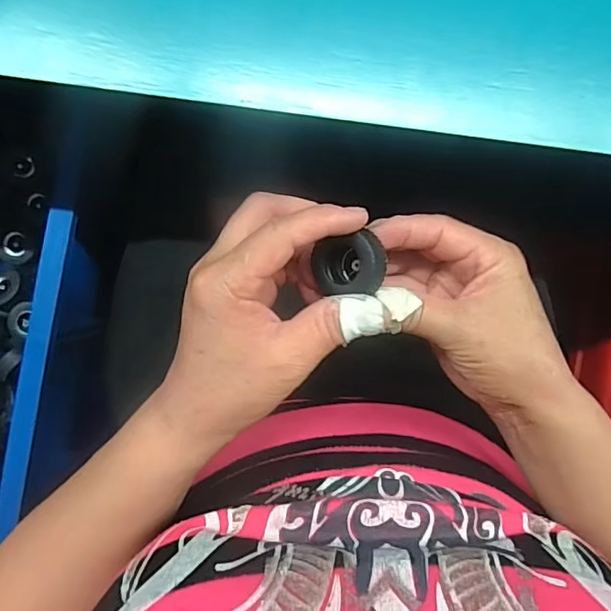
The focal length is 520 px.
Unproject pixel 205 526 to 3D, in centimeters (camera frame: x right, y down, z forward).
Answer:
(-4.8, 10.7, 25.5)

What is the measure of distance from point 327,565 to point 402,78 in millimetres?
230

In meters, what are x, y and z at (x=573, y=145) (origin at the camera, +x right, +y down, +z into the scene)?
(0.137, -0.082, 0.258)

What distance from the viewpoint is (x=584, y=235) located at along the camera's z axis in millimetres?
599

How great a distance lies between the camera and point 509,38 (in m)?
0.259

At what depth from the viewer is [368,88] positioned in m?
0.253

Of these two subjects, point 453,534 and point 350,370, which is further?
point 350,370

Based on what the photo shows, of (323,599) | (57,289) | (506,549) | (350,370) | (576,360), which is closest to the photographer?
(323,599)

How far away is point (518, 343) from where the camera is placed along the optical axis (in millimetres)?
255

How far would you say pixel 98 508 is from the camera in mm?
271

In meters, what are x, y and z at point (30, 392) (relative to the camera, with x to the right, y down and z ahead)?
(-0.201, 0.063, 0.384)

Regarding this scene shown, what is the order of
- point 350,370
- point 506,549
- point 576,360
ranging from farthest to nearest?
point 576,360, point 350,370, point 506,549

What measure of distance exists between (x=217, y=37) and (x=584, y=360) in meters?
0.536

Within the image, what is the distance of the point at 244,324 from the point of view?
0.237 metres

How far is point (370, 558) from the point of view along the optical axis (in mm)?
225

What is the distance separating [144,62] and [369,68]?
4.34 inches

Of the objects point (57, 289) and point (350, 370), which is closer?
point (57, 289)

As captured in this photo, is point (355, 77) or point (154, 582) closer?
point (154, 582)

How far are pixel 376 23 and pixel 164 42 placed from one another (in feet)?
0.347

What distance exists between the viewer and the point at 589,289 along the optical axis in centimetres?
59.7

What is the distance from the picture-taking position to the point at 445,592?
0.212m

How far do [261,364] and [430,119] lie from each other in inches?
5.81

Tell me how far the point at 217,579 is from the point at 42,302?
24.8cm
